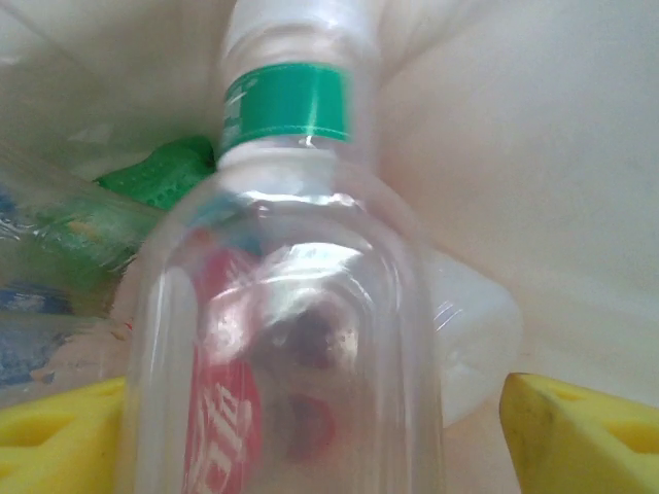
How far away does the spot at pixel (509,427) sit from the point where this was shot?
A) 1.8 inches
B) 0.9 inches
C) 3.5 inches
C) 3.5 inches
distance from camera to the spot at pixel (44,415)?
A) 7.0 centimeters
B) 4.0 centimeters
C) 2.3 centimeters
A) 7.0 centimeters
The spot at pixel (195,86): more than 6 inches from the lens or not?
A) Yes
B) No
A) Yes
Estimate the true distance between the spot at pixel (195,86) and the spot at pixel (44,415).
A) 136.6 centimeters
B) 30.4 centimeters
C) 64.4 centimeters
B) 30.4 centimeters
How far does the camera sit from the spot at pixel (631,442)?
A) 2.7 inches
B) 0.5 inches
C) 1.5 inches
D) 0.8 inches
A) 2.7 inches
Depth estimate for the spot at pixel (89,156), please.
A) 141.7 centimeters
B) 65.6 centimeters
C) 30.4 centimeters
C) 30.4 centimeters
